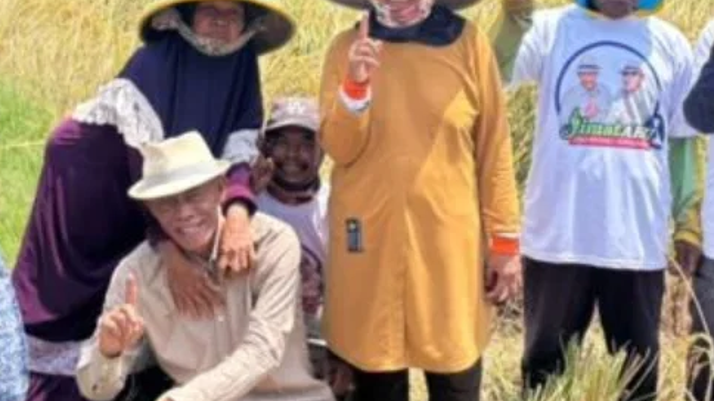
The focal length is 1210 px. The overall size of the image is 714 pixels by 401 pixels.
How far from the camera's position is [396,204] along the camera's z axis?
10.1 feet

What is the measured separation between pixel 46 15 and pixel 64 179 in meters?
5.88

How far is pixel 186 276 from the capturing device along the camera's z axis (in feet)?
10.3

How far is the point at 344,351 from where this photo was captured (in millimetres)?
3246

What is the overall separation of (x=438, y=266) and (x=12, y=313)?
121 centimetres

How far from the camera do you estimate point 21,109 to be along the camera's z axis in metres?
7.03

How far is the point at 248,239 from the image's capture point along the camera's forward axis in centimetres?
308

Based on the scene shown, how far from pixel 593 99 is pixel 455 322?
2.26 feet

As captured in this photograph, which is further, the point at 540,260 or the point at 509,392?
the point at 509,392

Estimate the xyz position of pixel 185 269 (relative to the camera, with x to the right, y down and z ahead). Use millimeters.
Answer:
(-448, 179, 3146)

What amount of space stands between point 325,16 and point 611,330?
13.9 ft

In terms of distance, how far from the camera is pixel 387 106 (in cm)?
308

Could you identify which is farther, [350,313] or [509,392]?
[509,392]

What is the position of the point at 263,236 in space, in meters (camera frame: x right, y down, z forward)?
(-0.25, 0.09, 3.18)

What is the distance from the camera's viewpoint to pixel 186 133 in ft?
10.7

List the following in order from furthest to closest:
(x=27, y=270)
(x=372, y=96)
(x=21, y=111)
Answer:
(x=21, y=111)
(x=27, y=270)
(x=372, y=96)

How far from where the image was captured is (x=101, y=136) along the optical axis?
3.43 m

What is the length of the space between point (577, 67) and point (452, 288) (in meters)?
0.68

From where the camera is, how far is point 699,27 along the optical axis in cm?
620

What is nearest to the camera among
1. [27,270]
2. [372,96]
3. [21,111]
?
[372,96]

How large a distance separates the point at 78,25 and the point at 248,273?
231 inches

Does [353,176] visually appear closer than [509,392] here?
Yes

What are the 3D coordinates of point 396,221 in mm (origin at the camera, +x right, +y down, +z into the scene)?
(95, 52, 3098)
